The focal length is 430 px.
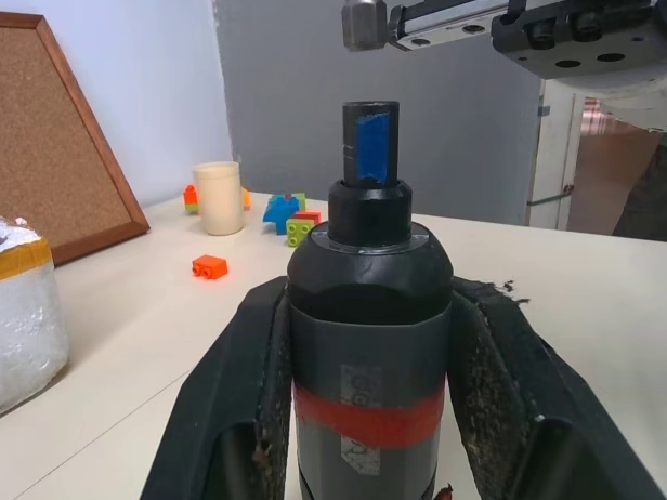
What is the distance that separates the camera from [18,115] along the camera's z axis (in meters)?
0.493

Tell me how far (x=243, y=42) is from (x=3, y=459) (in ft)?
2.472

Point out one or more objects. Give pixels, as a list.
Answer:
- red band [368,417]

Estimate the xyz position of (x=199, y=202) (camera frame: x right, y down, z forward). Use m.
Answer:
(-0.177, -0.062, 0.562)

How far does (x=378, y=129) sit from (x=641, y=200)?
3.332ft

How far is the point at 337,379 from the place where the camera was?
0.081 m

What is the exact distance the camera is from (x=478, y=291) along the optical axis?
0.082 meters

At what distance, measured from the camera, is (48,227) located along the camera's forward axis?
0.489 meters

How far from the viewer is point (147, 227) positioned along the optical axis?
0.583 m

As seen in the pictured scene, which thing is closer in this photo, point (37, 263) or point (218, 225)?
point (37, 263)

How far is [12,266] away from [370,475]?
0.255m

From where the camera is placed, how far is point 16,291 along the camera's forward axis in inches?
9.87

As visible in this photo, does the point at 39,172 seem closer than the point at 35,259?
No

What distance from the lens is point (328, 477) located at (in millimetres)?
92

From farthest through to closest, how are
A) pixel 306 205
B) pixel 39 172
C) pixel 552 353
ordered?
pixel 306 205 → pixel 39 172 → pixel 552 353

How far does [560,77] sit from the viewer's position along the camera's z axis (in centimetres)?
12.2

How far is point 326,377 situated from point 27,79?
24.17 inches

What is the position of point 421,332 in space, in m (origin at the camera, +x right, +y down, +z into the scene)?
(0.016, 0.015, 0.078)
